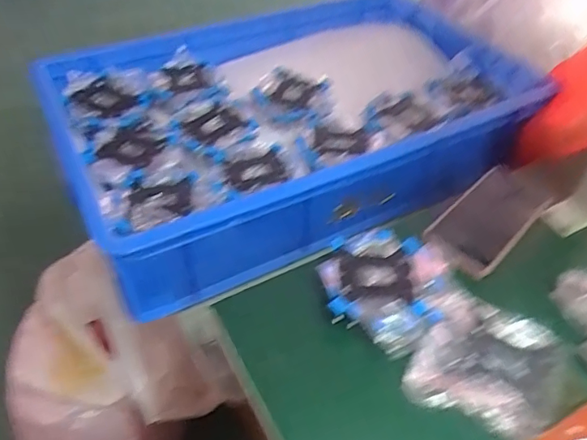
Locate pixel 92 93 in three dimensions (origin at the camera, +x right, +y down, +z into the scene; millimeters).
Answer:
(-272, -171, 681)

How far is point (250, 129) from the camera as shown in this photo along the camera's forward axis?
0.658 m

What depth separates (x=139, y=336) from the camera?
32.41 inches

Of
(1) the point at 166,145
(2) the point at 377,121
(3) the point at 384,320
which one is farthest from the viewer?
(2) the point at 377,121

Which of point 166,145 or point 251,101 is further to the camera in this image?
point 251,101

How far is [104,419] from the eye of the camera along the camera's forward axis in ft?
2.881

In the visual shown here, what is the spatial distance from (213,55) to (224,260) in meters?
0.376

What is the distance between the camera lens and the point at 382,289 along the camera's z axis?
484mm

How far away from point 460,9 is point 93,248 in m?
0.768

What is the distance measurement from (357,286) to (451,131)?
27.7 centimetres

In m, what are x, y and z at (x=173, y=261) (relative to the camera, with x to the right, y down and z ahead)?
(-0.124, 0.043, 0.530)

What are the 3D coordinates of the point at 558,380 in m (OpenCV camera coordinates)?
(0.233, 0.141, 0.453)

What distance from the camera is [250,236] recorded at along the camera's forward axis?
57.4cm

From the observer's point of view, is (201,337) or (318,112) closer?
(201,337)

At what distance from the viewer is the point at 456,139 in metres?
0.668

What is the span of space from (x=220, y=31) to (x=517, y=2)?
501 millimetres

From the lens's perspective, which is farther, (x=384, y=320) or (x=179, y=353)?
(x=179, y=353)

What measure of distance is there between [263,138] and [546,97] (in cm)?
40.6

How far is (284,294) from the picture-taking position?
1.632 feet

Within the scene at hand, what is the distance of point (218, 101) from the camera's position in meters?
0.695

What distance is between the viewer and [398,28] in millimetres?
915

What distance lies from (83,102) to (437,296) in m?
0.511

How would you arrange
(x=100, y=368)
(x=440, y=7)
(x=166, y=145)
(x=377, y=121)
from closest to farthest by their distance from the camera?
(x=166, y=145) < (x=377, y=121) < (x=100, y=368) < (x=440, y=7)
